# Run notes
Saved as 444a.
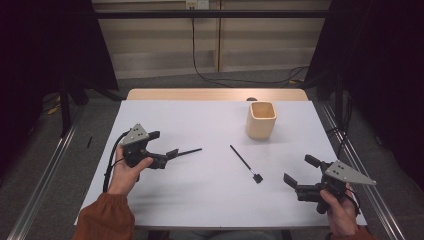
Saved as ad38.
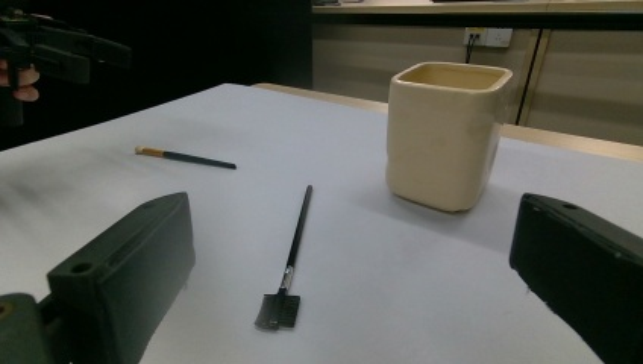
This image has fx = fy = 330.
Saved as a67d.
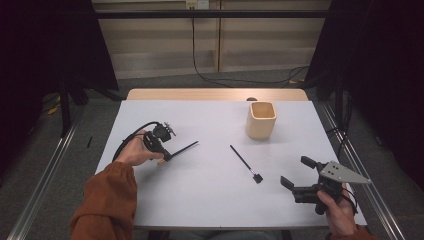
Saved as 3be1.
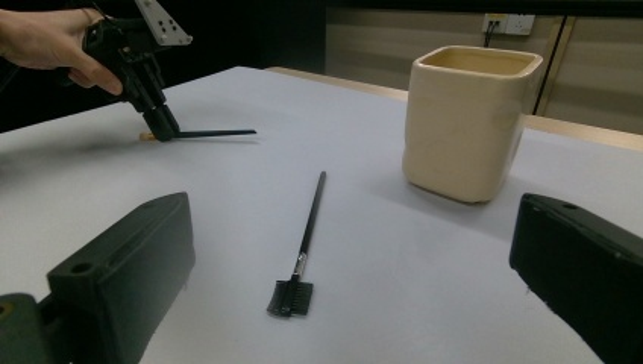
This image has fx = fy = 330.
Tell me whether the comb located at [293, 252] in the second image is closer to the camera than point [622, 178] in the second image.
Yep
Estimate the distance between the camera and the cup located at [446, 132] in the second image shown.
24.8 centimeters
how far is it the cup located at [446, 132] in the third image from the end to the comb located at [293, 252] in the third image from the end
14.8 centimeters
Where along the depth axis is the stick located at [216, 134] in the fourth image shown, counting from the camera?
40.4 centimeters
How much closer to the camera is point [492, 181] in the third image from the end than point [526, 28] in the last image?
87.2 centimeters
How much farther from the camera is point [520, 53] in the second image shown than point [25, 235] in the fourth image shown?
98.2 centimeters
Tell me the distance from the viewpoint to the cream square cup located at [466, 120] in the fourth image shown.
23.8 centimeters
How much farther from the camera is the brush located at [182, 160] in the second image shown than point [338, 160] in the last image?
5.6 centimeters
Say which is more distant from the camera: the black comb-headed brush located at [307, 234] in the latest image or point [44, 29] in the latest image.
Point [44, 29] in the latest image
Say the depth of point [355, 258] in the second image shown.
24.9 centimeters
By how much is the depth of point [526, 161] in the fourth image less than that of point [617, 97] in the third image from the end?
80.7 centimeters
